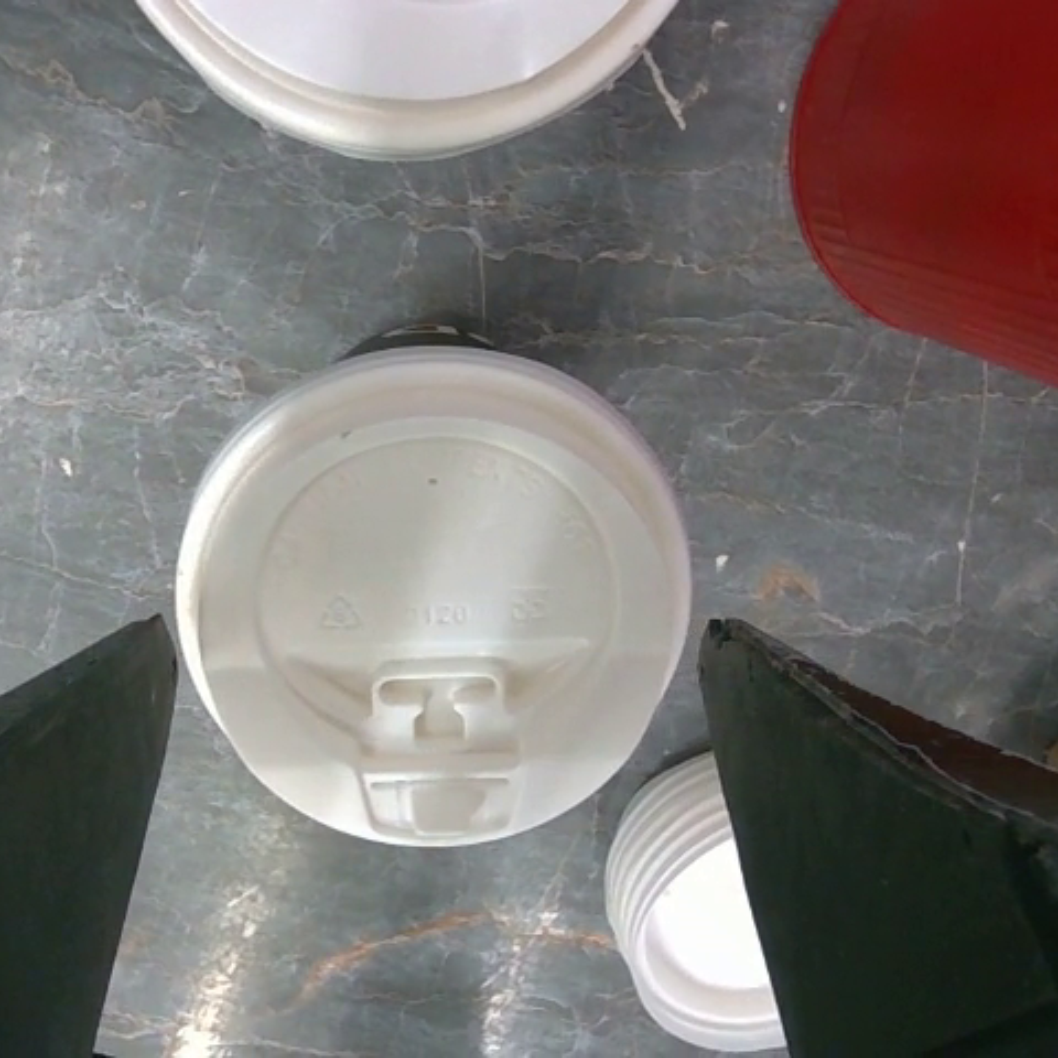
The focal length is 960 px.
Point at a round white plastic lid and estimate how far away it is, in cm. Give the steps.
Location: (433, 563)
Edge pixels: (177, 596), (688, 596)
Apparent size = 688 - 177 = 511 px
True size ≈ 8.6 cm
Depth = focal length * true size / apparent size = 960 * 8.6 / 511 = 16.2 cm
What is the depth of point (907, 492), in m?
0.28
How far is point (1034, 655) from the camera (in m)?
0.30
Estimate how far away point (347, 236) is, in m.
0.24
